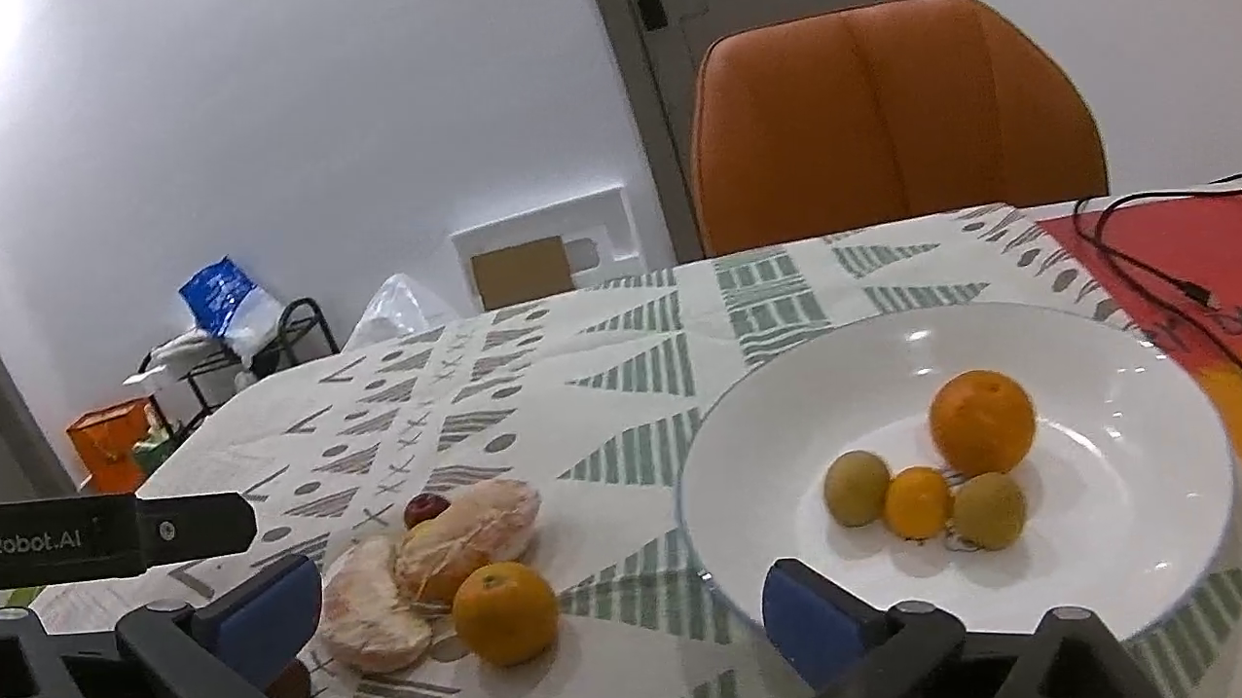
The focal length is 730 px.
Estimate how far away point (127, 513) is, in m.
0.165
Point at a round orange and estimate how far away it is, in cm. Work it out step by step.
Position in the image: (505, 611)
Opposite edges: (468, 575), (545, 652)
Apparent size = √((545 - 468)² + (652 - 575)²) = 109 px
True size ≈ 4.0 cm
Depth = focal length · true size / apparent size = 730 · 4.0 / 109 = 26.8 cm
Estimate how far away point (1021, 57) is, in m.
0.603
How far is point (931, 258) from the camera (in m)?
0.420
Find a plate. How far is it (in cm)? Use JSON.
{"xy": [1102, 371], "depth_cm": 22.8}
